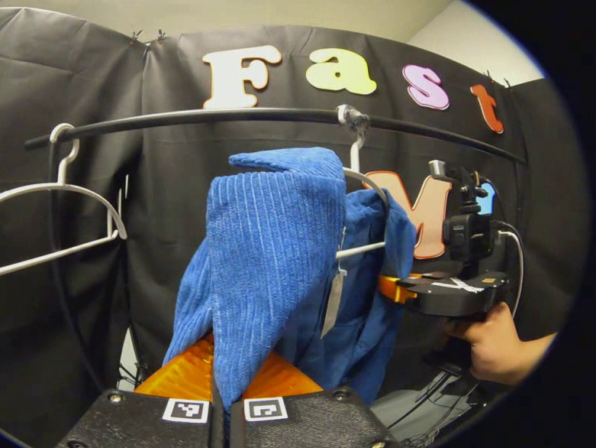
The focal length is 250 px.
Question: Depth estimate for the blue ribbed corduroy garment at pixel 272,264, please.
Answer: roughly 10 centimeters

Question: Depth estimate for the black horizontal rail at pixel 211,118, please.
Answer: roughly 23 centimeters

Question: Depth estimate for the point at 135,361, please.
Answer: roughly 71 centimeters

